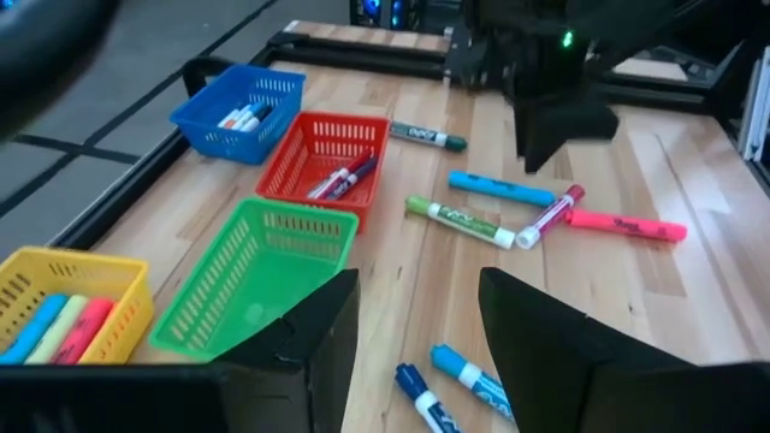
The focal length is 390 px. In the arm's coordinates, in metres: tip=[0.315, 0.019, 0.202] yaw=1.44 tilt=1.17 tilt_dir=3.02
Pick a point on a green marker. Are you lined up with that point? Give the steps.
Green marker: pixel (450, 217)
Spot straight below the gripper: below the image
Offset right in the image ≈ 0.053 m
Offset up in the image ≈ 0.240 m
Image right, in the arm's axes = (cos(yaw), sin(yaw)) = (cos(1.44), sin(1.44)) = (0.130, 0.991)
Image up, in the arm's axes = (-sin(yaw), cos(yaw)) = (-0.991, 0.130)
Move = offset right · image right + offset up · image up = 0.053 · (0.130, 0.991) + 0.240 · (-0.991, 0.130) = (-0.231, 0.084) m
New position = tip + move = (0.315, 0.019) + (-0.231, 0.084) = (0.084, 0.103) m
Distance to move = √((-0.231)² + 0.084²) = 0.246 m
Lined up (within 0.02 m)? 0.246 ≥ 0.02, so no
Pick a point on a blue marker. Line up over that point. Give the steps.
Blue marker: pixel (421, 395)
Spot straight below the gripper: below the image
Offset right in the image ≈ 0.011 m
Offset up in the image ≈ 0.055 m
Image right, in the arm's axes = (cos(yaw), sin(yaw)) = (cos(1.44), sin(1.44)) = (0.130, 0.991)
Image up, in the arm's axes = (-sin(yaw), cos(yaw)) = (-0.991, 0.130)
Move = offset right · image right + offset up · image up = 0.011 · (0.130, 0.991) + 0.055 · (-0.991, 0.130) = (-0.053, 0.018) m
New position = tip + move = (0.315, 0.019) + (-0.053, 0.018) = (0.262, 0.037) m
Distance to move = √((-0.053)² + 0.018²) = 0.056 m
Lined up before the move (within 0.02 m)? 0.056 ≥ 0.02, so no
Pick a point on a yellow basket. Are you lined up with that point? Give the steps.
Yellow basket: pixel (41, 271)
Spot straight below the gripper: below the image
Offset right in the image ≈ -0.306 m
Offset up in the image ≈ 0.142 m
Image right, in the arm's axes = (cos(yaw), sin(yaw)) = (cos(1.44), sin(1.44)) = (0.130, 0.991)
Image up, in the arm's axes = (-sin(yaw), cos(yaw)) = (-0.991, 0.130)
Move = offset right · image right + offset up · image up = -0.306 · (0.130, 0.991) + 0.142 · (-0.991, 0.130) = (-0.181, -0.285) m
New position = tip + move = (0.315, 0.019) + (-0.181, -0.285) = (0.134, -0.266) m
Distance to move = √((-0.181)² + (-0.285)²) = 0.338 m
Lined up (within 0.02 m)? 0.338 ≥ 0.02, so no
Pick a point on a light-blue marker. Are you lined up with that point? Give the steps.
Light-blue marker: pixel (463, 181)
Spot straight below the gripper: below the image
Offset right in the image ≈ 0.075 m
Offset up in the image ≈ 0.300 m
Image right, in the arm's axes = (cos(yaw), sin(yaw)) = (cos(1.44), sin(1.44)) = (0.130, 0.991)
Image up, in the arm's axes = (-sin(yaw), cos(yaw)) = (-0.991, 0.130)
Move = offset right · image right + offset up · image up = 0.075 · (0.130, 0.991) + 0.300 · (-0.991, 0.130) = (-0.288, 0.113) m
New position = tip + move = (0.315, 0.019) + (-0.288, 0.113) = (0.027, 0.132) m
Distance to move = √((-0.288)² + 0.113²) = 0.309 m
Lined up (within 0.02 m)? 0.309 ≥ 0.02, so no
